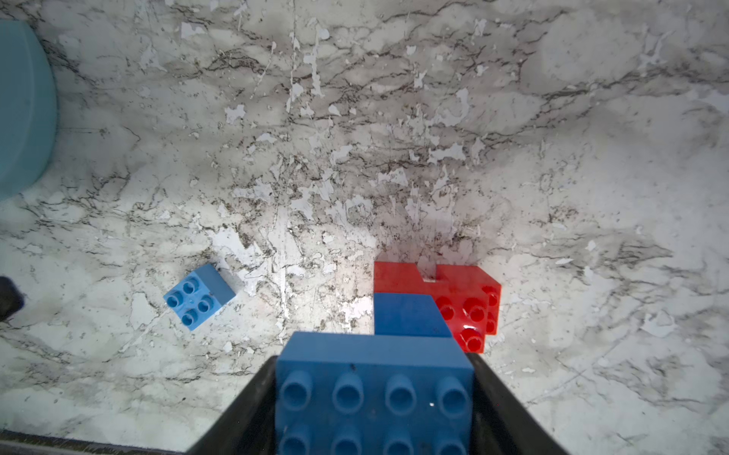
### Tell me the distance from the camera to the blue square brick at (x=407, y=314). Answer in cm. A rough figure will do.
11 cm

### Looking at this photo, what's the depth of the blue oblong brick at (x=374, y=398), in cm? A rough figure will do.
7 cm

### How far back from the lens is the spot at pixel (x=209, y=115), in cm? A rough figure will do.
18 cm

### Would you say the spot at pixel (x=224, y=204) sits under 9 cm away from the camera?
nope

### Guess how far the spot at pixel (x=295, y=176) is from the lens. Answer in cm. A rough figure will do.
19 cm

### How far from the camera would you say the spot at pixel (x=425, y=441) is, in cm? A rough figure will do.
7 cm

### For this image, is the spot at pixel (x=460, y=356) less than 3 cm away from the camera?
nope

